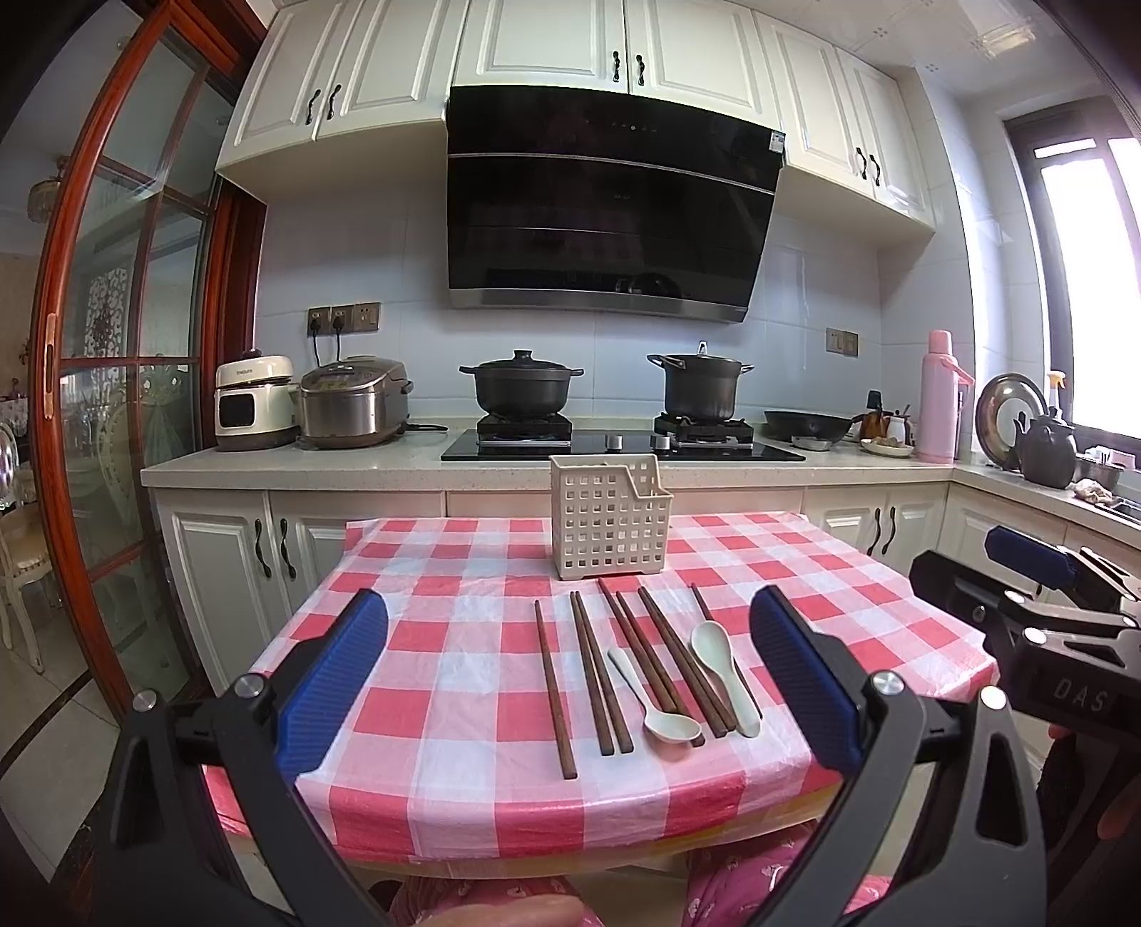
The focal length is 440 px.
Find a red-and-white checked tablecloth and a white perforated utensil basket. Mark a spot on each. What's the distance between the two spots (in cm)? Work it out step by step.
Red-and-white checked tablecloth: at (457, 671), depth ≈ 35.7 cm
White perforated utensil basket: at (610, 518), depth ≈ 54.1 cm
Offset across the image ≈ 19.4 cm
Depth offset = 54.1 - 35.7 = 18.4 cm
Distance = √(offset across the image² + depth offset²) = √(19.4² + 18.4²) = 26.7 cm
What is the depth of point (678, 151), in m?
0.909
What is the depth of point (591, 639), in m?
0.413
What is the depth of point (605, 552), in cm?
55.1
